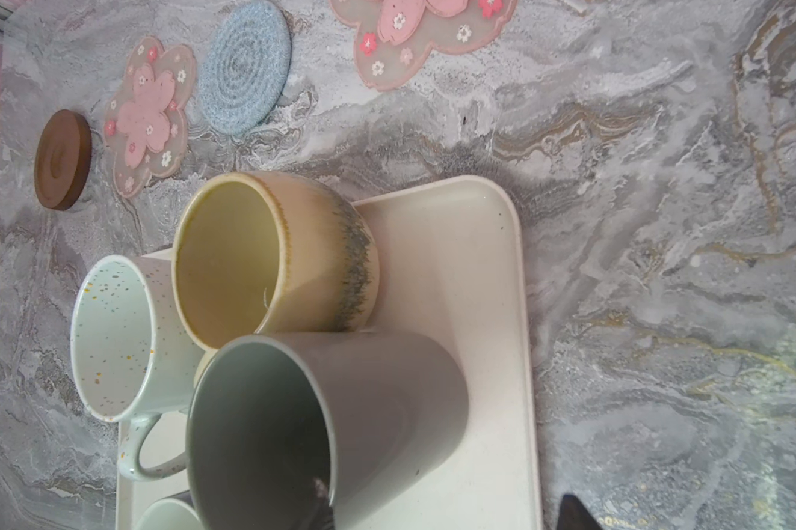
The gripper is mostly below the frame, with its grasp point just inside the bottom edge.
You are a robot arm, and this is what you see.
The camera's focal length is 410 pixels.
Is the cup at pixel (135, 356) inside 450 millimeters of the manipulator's finger tips?
Options: Yes | No
=> Yes
